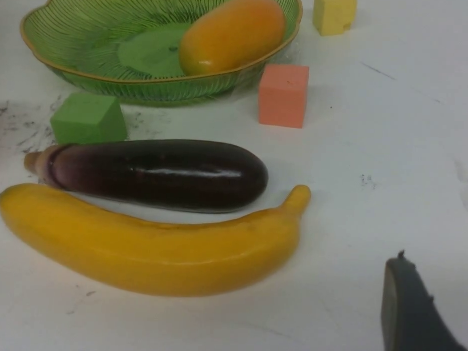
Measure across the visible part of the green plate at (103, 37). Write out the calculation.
Real span ≈ 20.6 cm
Opposite edges: (30, 49), (287, 49)
Apparent span = 287 − 30 = 257 px
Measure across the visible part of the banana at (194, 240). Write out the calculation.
Real span ≈ 15.7 cm
Opposite edges: (21, 239), (298, 241)
Apparent span = √((298 − 21)² + (241 − 239)²) = 277 px
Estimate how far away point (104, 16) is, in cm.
46.5
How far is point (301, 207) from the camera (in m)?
0.285
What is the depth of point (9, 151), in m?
0.332
